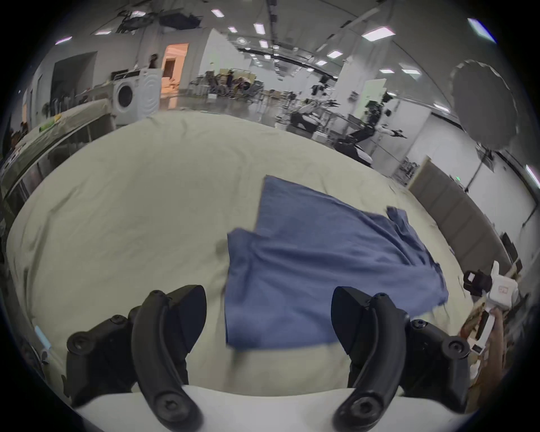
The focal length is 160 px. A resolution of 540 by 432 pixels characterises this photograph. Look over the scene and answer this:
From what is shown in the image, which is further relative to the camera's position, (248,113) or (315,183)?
(248,113)

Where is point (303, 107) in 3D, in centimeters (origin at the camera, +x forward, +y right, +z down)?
(330.4, 83.6, -270.5)

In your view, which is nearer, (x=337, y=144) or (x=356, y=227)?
(x=356, y=227)

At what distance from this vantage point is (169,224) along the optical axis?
0.21m

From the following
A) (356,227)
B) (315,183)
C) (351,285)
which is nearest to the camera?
(351,285)

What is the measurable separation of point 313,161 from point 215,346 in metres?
0.65

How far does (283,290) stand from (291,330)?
0.179 ft

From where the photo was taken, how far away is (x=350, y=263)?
263 mm

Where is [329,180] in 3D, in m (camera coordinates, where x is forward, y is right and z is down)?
(0.512, 0.203, -0.125)

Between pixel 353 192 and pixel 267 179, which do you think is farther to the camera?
pixel 353 192

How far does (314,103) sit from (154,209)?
424.3cm

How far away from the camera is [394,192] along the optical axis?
782 millimetres

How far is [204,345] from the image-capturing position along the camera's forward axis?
122 mm

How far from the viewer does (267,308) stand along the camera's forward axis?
17.3 cm

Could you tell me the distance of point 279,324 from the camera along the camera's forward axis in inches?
6.36

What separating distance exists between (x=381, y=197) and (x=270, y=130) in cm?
66.5

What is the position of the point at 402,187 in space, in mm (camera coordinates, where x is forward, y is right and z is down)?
(1035, 1119, -251)

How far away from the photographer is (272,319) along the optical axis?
16.5cm

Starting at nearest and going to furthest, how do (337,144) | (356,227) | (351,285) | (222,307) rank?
(222,307)
(351,285)
(356,227)
(337,144)

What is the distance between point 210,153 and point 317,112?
162.03 inches

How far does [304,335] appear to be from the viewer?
157 millimetres

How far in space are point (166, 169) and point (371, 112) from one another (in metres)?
2.99

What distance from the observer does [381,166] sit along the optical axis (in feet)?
8.78
